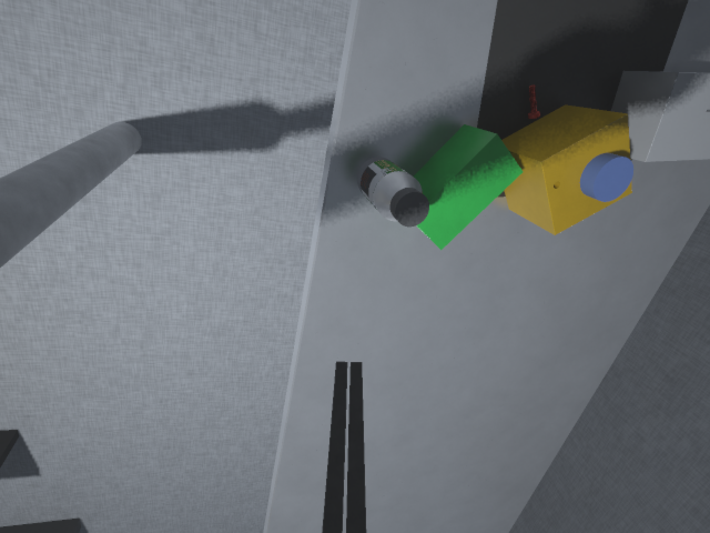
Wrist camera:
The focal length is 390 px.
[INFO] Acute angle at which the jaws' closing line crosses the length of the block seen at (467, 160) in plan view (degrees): 46
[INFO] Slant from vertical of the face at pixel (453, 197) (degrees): 90
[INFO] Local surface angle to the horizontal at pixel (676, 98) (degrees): 1
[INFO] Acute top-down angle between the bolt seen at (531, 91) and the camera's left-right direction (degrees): 72
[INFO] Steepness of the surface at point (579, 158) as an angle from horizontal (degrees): 0
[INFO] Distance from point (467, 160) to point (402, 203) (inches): 4
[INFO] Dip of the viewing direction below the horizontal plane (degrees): 59
